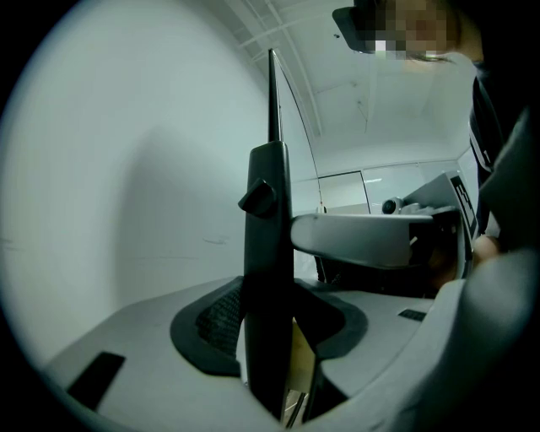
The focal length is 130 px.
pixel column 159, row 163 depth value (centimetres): 31.9
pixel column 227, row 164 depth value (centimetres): 59.7
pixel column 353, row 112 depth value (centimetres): 181.3
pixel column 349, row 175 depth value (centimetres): 230.4
